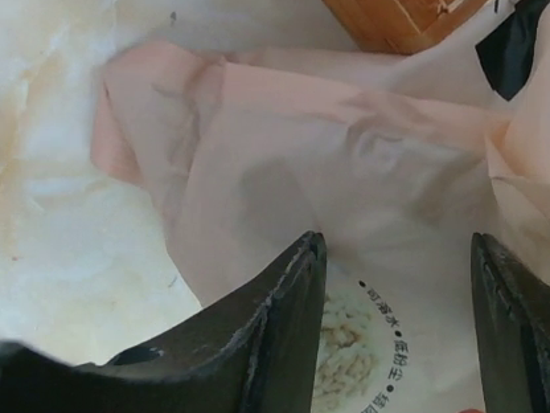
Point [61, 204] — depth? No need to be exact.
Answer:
approx. 0.18 metres
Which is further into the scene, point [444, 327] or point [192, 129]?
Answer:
point [192, 129]
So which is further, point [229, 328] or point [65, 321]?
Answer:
point [65, 321]
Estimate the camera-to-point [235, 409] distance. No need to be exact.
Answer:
approx. 0.07 metres
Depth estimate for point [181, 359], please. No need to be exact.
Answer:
approx. 0.08 metres
